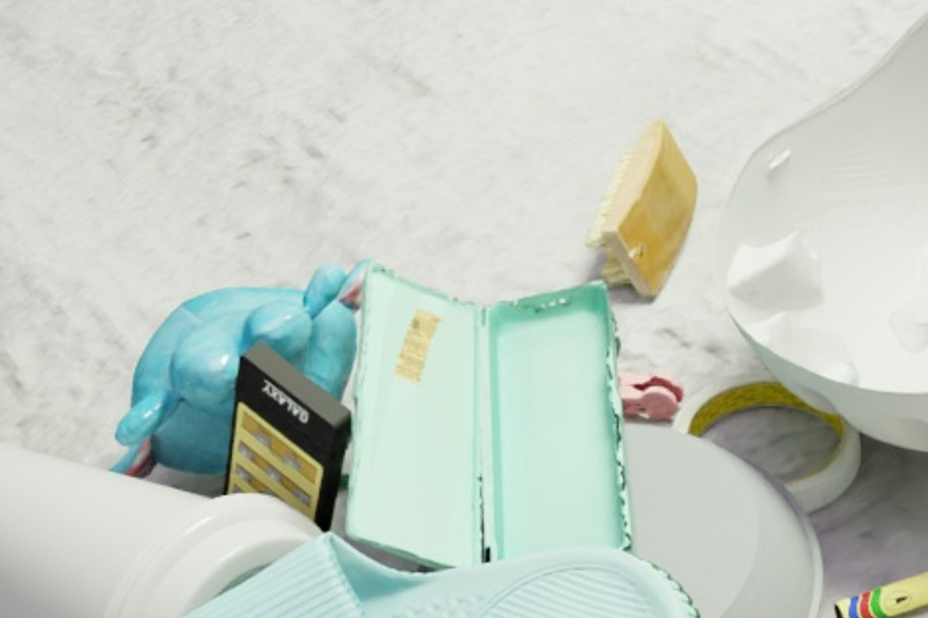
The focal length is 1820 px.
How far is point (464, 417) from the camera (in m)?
0.836
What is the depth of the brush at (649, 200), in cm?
106.3
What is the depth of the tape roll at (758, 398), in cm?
91.4
